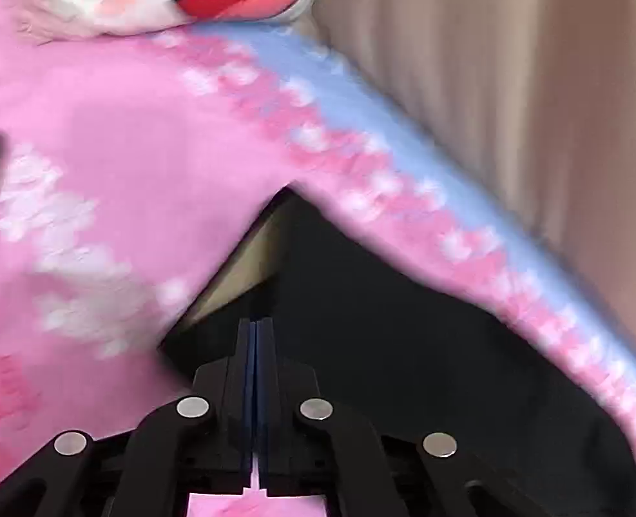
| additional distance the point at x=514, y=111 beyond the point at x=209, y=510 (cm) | 24.6 |
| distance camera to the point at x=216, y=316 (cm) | 21.5 |
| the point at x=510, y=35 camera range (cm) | 35.1 |
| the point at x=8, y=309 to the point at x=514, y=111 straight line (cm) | 52.0 |
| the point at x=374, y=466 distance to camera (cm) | 6.5 |
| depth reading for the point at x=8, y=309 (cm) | 16.1 |
